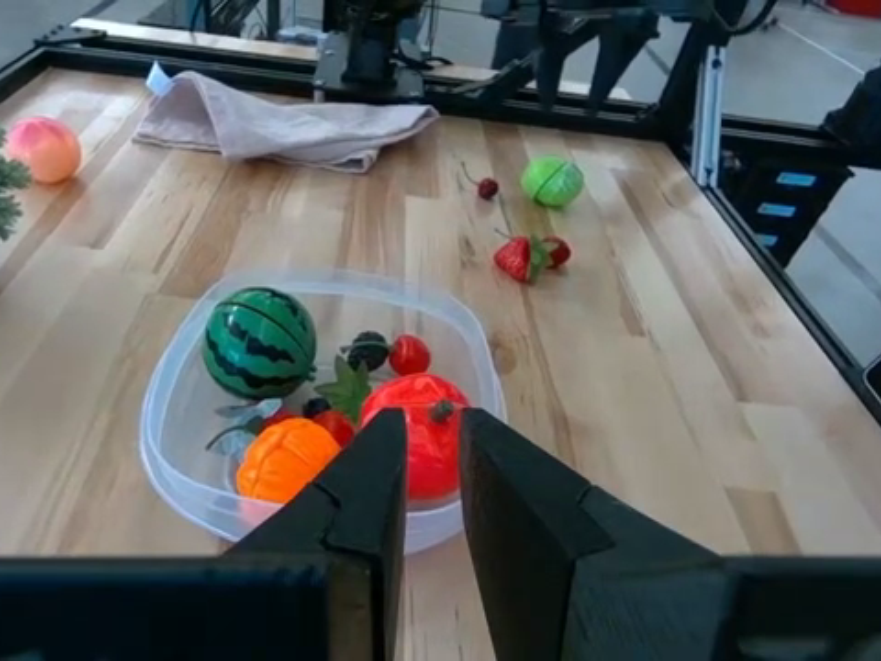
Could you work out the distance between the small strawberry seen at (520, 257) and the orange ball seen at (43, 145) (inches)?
15.6
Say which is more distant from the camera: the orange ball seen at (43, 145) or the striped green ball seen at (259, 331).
orange ball
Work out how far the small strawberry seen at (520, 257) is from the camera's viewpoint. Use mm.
463
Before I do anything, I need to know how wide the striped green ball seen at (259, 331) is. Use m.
0.059
